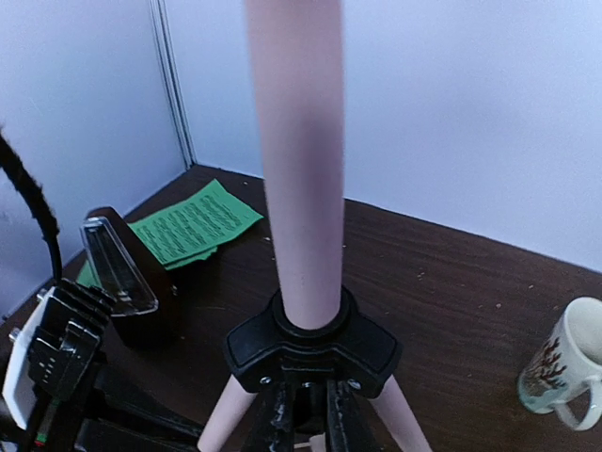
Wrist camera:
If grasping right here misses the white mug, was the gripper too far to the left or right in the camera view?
Left
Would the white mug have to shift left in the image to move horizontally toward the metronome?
Yes
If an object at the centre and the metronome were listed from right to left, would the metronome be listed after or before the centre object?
After
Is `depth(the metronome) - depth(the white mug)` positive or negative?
Positive
